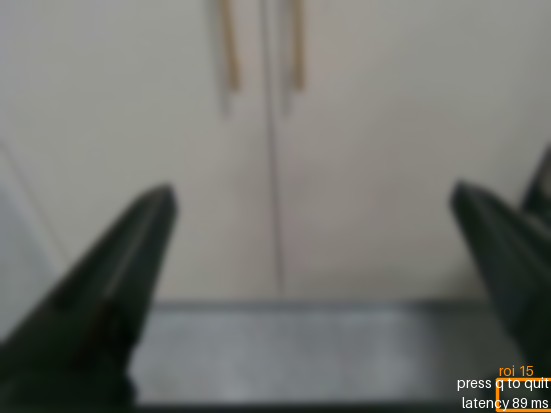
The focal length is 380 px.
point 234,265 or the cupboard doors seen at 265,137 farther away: point 234,265
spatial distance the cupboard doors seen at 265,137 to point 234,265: 274 mm
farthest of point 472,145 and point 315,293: point 315,293
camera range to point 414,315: 843 mm
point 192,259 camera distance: 693 mm
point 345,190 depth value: 595 mm
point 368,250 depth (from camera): 677 mm
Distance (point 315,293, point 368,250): 151 mm
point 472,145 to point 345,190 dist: 198 mm
